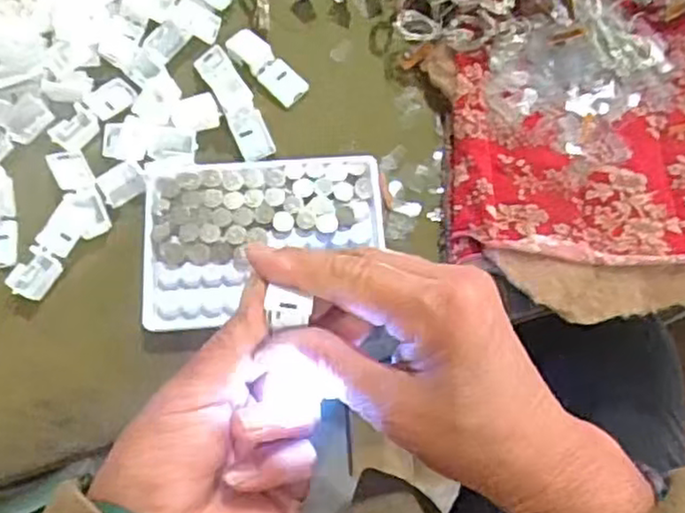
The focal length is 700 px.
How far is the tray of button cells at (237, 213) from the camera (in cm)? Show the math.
Edges: (143, 242), (385, 242)
Physical span ≈ 13.2 cm
Span in pixels = 385 - 143 = 242 px
Distance from the camera = focal length * physical span / span in pixels = 700 * 13.2 / 242 = 38.2 cm
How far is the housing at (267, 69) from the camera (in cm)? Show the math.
Edges: (232, 35), (299, 99)
Physical span ≈ 5.6 cm
Span in pixels = sqrt((299 - 232)^2 + (99 - 35)^2) = 93 px
Distance from the camera = focal length * physical span / span in pixels = 700 * 5.6 / 93 = 42.2 cm
